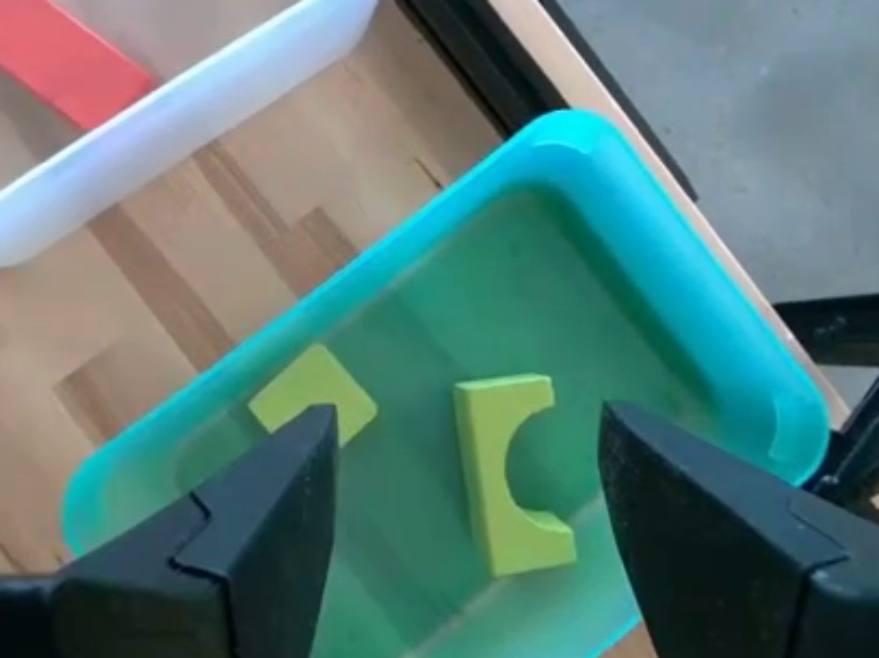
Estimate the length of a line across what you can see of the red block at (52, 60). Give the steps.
True size: about 2.7 cm
Edge pixels: (32, 89), (79, 25)
Size in pixels = sqrt((79 - 32)^2 + (89 - 25)^2) = 79 px
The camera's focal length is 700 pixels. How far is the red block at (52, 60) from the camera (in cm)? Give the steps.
Distance = focal length * true size / size in pixels = 700 * 2.7 / 79 = 23.9 cm
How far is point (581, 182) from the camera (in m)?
0.237
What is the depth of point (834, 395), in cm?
27.3
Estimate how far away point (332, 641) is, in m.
0.253
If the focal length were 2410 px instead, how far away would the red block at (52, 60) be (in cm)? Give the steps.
Distance = focal length * true size / size in pixels = 2410 * 2.7 / 79 = 82.4 cm
